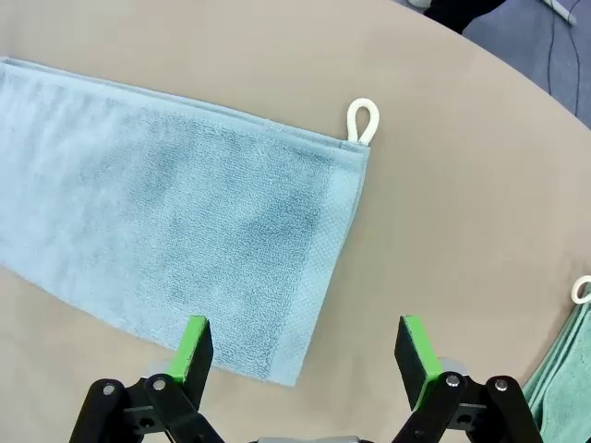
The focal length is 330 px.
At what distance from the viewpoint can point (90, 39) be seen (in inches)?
7.80

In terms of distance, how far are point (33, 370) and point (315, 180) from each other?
32.3cm

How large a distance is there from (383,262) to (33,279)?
11.23 inches

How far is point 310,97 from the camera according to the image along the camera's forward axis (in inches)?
8.20

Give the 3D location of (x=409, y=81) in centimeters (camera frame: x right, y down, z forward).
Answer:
(7.7, -10.0, 20.7)

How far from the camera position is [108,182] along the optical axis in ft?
0.698

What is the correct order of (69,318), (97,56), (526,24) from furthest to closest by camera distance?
(526,24), (69,318), (97,56)

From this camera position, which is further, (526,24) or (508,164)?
(526,24)

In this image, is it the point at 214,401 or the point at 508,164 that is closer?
the point at 508,164

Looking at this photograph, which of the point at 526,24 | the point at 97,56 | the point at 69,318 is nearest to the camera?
the point at 97,56

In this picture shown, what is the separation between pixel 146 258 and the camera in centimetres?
22.0

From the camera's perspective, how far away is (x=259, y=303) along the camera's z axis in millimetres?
224

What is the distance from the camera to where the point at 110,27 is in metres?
0.198

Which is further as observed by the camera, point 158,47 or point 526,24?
point 526,24

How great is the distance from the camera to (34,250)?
0.218 meters

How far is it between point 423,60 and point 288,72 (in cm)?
9.6

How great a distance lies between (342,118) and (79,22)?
0.229 m

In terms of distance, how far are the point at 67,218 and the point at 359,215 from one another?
218mm

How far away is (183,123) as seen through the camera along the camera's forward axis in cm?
20.8

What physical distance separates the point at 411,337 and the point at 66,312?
0.860ft

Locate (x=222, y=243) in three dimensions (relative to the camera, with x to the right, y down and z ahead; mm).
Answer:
(-50, 11, 220)

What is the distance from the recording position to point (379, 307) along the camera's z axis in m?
0.227

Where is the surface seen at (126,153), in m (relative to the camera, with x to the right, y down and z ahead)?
(-0.120, -0.051, 0.210)
